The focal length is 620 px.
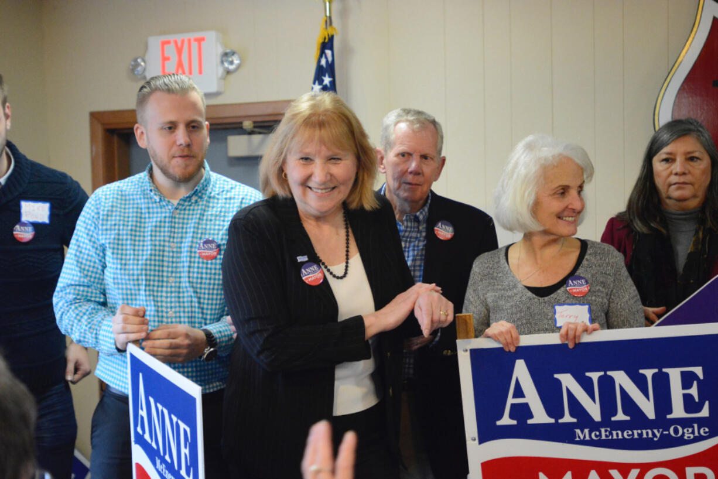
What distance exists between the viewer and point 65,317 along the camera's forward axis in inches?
72.5

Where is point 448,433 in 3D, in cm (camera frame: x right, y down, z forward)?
(29, 62, 196)

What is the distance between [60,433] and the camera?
2.26 m

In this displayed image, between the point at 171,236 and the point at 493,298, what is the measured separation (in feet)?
3.21

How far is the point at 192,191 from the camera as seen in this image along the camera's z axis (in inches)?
75.6

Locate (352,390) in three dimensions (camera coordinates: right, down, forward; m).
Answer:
(-0.02, 0.38, 1.57)

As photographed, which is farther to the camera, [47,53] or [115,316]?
[47,53]

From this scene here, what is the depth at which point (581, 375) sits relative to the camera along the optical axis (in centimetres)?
149

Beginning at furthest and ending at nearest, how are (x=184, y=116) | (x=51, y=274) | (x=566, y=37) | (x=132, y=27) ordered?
(x=132, y=27)
(x=566, y=37)
(x=51, y=274)
(x=184, y=116)

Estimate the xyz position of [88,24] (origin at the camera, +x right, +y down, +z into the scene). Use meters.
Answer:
(-1.72, -1.36, 3.92)

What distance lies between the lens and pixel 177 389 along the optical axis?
123cm

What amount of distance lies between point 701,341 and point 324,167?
100 cm

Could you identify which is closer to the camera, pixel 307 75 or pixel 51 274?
pixel 51 274

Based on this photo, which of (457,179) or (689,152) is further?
(457,179)

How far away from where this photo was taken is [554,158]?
5.74 ft

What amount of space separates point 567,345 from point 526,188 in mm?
476

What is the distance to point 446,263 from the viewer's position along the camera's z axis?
208cm

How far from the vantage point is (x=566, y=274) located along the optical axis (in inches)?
66.0

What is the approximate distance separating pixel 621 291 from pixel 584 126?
1786mm

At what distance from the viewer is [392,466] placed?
5.34 ft

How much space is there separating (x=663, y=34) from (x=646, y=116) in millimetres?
405

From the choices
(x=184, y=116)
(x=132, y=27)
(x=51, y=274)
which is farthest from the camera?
(x=132, y=27)

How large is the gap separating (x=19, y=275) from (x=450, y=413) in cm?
163
